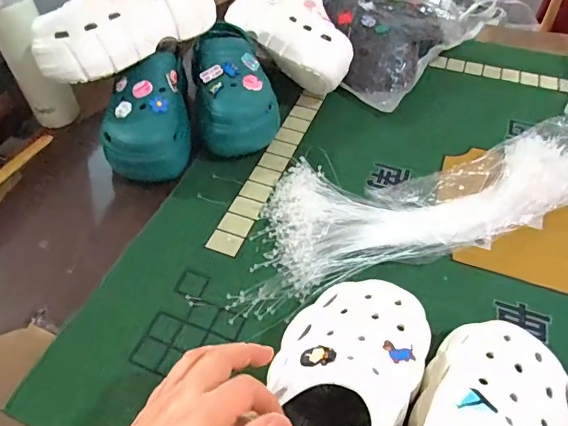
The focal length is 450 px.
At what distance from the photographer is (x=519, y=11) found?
101.4cm

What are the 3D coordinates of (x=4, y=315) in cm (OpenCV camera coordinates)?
(-29.5, 10.8, 47.6)

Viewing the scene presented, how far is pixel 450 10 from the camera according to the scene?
103.1 centimetres

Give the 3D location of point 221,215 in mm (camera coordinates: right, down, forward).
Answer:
(-78, 3, 567)

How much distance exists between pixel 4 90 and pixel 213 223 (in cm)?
37.6

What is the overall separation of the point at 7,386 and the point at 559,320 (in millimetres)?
551

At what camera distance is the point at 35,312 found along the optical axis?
0.47 m

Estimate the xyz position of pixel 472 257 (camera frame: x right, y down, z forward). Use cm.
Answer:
(21.7, 5.2, 52.9)

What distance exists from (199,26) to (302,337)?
1.461ft

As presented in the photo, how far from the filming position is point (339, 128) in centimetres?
66.8

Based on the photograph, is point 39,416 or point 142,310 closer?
point 39,416

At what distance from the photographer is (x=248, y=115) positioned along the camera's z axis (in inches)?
23.53

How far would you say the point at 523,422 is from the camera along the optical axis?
335 millimetres

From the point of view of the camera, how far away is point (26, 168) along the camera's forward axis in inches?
24.34

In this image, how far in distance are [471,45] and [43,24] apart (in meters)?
0.74

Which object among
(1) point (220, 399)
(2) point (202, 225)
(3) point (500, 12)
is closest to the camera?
(1) point (220, 399)

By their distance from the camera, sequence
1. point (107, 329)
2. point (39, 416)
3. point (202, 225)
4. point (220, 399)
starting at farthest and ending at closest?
point (202, 225)
point (107, 329)
point (39, 416)
point (220, 399)

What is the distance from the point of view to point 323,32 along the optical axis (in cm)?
64.9

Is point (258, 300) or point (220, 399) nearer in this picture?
point (220, 399)

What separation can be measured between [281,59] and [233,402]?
510mm

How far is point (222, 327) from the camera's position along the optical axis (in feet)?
1.53

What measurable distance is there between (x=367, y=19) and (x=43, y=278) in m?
0.60

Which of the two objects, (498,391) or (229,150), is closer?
(498,391)
